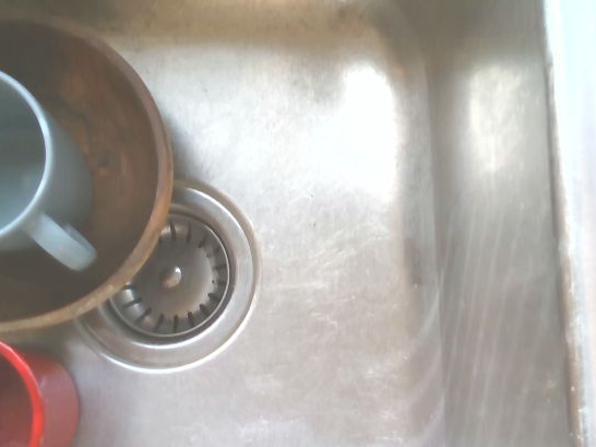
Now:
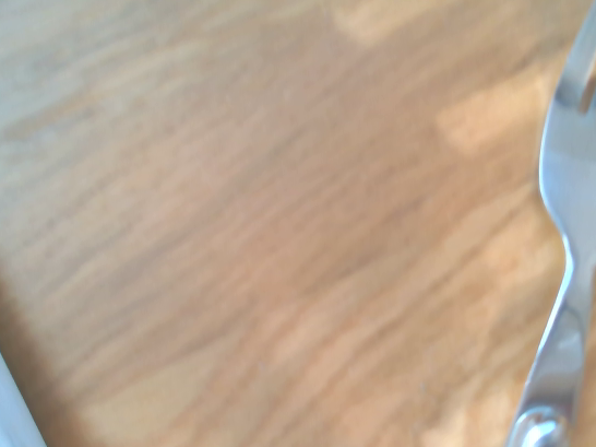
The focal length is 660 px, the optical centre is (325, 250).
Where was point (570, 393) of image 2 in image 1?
out of view
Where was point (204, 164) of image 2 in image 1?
out of view
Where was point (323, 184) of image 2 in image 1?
out of view
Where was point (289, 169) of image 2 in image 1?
out of view
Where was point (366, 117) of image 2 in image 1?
out of view
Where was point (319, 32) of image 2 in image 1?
out of view
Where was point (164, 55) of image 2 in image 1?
out of view
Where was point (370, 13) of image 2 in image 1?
out of view
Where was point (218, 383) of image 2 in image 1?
out of view
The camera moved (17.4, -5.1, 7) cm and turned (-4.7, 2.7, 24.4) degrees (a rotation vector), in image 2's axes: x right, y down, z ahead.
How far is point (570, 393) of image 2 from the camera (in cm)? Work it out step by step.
In image 1: out of view, so can't triangulate
Estimated depth ≈ 16.0 cm
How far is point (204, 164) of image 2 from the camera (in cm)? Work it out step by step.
In image 1: out of view, so can't triangulate
Estimated depth ≈ 15.8 cm
